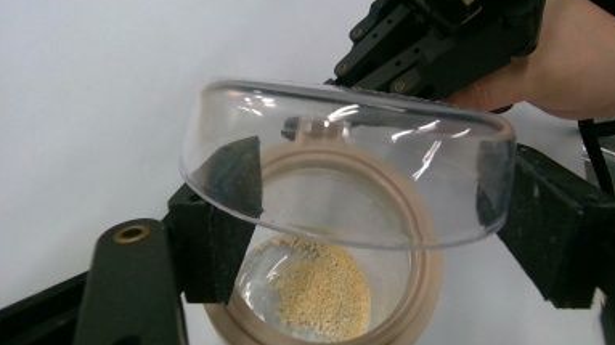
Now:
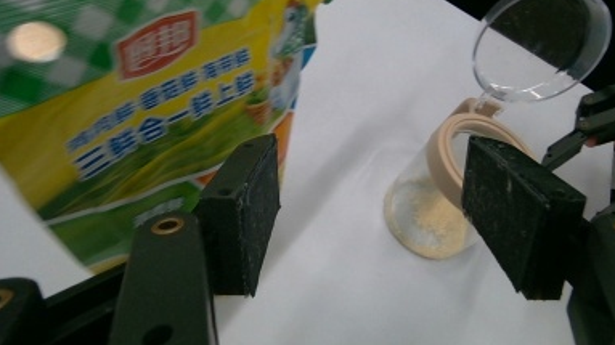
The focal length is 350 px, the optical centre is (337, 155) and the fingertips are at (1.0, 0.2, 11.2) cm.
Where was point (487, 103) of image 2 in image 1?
[315, 122]
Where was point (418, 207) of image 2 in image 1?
[283, 293]
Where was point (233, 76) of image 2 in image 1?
out of view
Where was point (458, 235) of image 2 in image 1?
[357, 323]
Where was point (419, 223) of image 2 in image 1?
[286, 323]
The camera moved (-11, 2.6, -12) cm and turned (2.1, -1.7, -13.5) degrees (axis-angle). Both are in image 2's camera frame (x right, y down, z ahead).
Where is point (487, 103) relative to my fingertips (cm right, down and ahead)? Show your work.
In image 1: (315, 122)
Lens distortion: small
With the camera's turn undone = (315, 122) rotated by (-2.1, 1.7, 13.5) degrees = (332, 132)
Disparity in x = 332 - 487 = -155 px
Pixels from centre = 332 - 337 = -5 px
Depth = (focal length × move right - pixels from centre × move ahead) / disparity = (350 × (-11) - (-5) × (-12)) / (-155) = (-3850 - 60) / (-155) = -3910 / (-155) = 25.2 cm
Right of the camera = (x - centre x) × depth / focal length = (487 - 337) × 25.2 / 350 = 10.8 cm
Down from the camera = (y - centre y) × depth / focal length = (103 - 155) × 25.2 / 350 = -3.7 cm
Offset = (right, down, depth) - fingertips = (10.8, -3.7, 25.2) - (1.0, 0.2, 11.2) = (9.8, -3.9, 14.0) cm
If I closed now, would that point be between the fingertips? no
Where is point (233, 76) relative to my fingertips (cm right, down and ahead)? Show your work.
In image 1: out of view, so can't triangulate
Depth ≈ 12.4 cm
Right of the camera = (x - centre x) × depth / focal length = (233 - 337) × 12.4 / 350 = -3.7 cm
Down from the camera = (y - centre y) × depth / focal length = (76 - 155) × 12.4 / 350 = -2.8 cm
Offset = (right, down, depth) - fingertips = (-3.7, -2.8, 12.4) - (1.0, 0.2, 11.2) = (-4.7, -3.0, 1.2) cm
If I closed now, would that point be between the fingertips? no
